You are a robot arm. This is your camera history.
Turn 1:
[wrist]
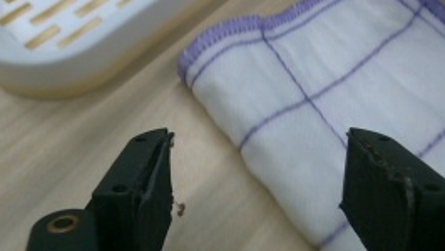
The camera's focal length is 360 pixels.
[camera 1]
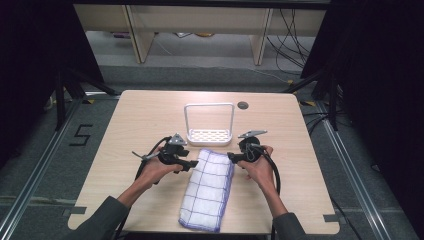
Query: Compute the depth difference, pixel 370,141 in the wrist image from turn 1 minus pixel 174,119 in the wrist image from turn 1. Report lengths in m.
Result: roughly -0.061 m
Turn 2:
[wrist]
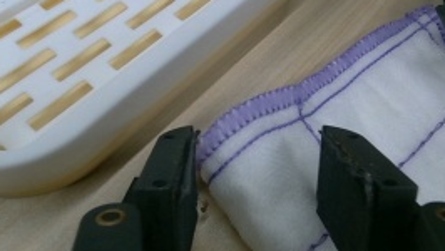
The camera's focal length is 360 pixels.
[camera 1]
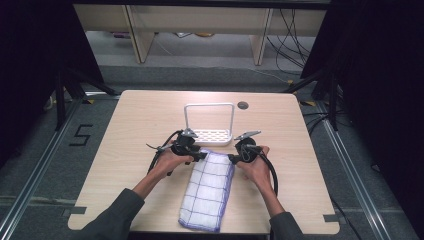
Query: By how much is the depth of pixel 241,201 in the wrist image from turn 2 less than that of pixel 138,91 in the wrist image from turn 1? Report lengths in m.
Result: 0.045 m
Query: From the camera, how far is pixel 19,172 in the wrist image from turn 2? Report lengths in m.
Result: roughly 0.094 m
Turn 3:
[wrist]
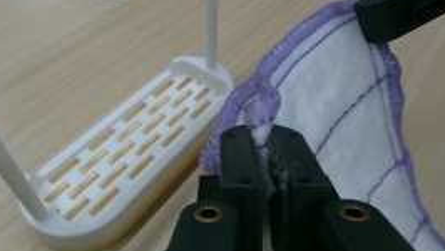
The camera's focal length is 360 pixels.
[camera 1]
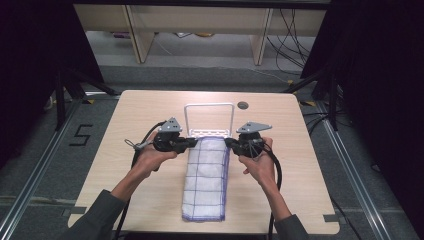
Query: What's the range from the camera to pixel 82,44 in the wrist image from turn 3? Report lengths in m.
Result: roughly 0.328 m
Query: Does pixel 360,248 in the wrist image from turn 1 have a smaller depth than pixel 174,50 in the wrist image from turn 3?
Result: yep
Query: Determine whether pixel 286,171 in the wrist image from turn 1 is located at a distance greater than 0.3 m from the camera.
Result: nope
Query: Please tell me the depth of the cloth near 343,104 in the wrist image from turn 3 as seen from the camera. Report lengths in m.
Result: roughly 0.149 m
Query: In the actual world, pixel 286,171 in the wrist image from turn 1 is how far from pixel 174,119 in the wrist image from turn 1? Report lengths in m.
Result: roughly 0.050 m
